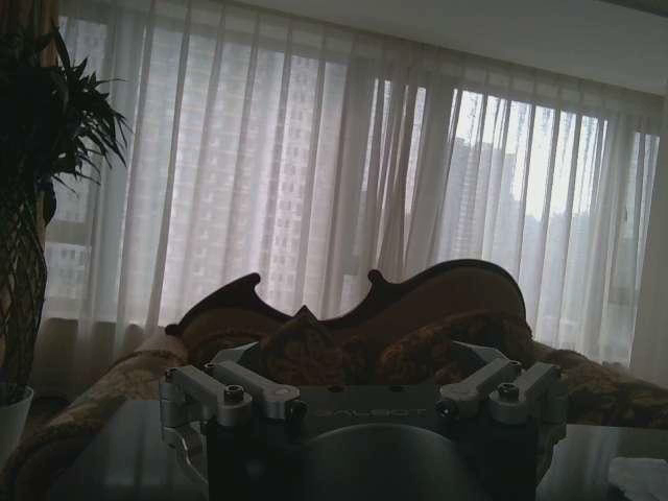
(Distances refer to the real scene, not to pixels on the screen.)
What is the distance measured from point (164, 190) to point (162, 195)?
31 millimetres

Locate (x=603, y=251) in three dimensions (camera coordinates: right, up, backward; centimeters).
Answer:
(186.4, 0.7, -282.2)

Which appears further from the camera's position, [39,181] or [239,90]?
[239,90]

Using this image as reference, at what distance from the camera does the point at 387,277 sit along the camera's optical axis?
8.174 feet

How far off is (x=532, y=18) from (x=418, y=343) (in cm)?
158.6

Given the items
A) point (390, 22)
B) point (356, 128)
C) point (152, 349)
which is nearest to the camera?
point (152, 349)

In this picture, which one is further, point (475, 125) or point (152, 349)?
point (475, 125)

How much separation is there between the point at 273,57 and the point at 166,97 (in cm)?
64.3

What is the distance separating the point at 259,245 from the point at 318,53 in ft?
3.853

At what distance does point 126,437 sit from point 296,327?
107.1 cm

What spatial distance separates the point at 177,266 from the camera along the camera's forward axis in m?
2.295

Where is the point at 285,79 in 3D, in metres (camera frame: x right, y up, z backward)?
(-0.288, 0.996, -2.365)

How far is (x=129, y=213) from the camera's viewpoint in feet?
7.353

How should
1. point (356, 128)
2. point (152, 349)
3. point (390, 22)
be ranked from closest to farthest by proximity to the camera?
point (152, 349), point (390, 22), point (356, 128)

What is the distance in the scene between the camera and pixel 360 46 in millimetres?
2437

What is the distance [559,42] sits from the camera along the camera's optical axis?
2.074m

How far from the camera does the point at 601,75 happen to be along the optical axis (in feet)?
7.832

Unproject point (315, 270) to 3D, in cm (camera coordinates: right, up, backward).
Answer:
(-11.6, -10.9, -243.5)

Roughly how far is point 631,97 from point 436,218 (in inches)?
64.74

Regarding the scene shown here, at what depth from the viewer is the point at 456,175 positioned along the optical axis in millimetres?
2607

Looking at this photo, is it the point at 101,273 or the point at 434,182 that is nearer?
the point at 101,273

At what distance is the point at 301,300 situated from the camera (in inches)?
95.13

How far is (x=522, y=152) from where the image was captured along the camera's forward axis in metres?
2.678
